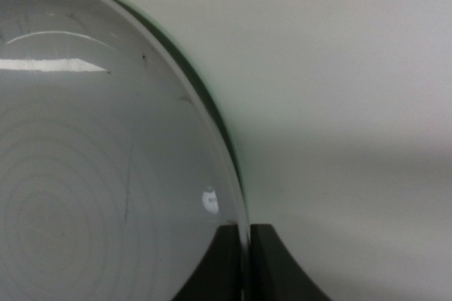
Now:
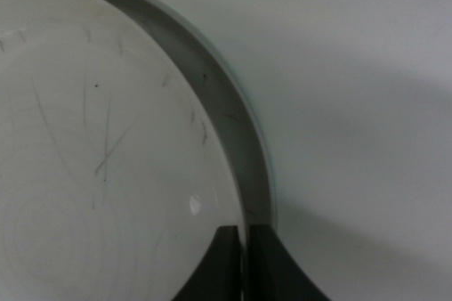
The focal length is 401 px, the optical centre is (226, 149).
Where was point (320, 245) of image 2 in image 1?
[286, 202]
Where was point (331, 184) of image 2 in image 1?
[276, 133]
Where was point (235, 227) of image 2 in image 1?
on the gripper
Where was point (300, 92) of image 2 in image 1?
[217, 48]
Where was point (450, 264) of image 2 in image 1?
[431, 182]
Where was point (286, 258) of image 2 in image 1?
on the gripper
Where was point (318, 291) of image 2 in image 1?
on the gripper
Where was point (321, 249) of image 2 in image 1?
[288, 207]
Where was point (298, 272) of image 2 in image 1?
on the gripper
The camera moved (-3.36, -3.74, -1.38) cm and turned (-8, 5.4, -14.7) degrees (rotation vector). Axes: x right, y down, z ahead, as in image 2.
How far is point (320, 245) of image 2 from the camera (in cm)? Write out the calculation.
Same point in image 1: (286, 202)
Lens distortion: small
With the camera's turn undone = (286, 202) rotated by (8, -5.4, 14.7) degrees = (240, 154)
Disparity in y = 154 - 245 = -91 px
Pixels from centre = 154 - 149 = 5 px
Depth = (focal length * move down - pixels from centre * move ahead) / disparity = (401 * (-3.74) - 5 * (-1.38)) / (-91) = (-1499.74 - (-6.9)) / (-91) = -1492.84 / (-91) = 16.4 cm
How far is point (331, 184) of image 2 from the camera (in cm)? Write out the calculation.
Same point in image 1: (276, 133)
Lens distortion: small
With the camera's turn undone = (276, 133) rotated by (8, -5.4, 14.7) degrees = (248, 86)
Disparity in y = 86 - 184 = -98 px
Pixels from centre = 86 - 149 = -63 px
Depth = (focal length * move down - pixels from centre * move ahead) / disparity = (401 * (-3.74) - (-63) * (-1.38)) / (-98) = (-1499.74 - 86.94) / (-98) = -1586.68 / (-98) = 16.2 cm
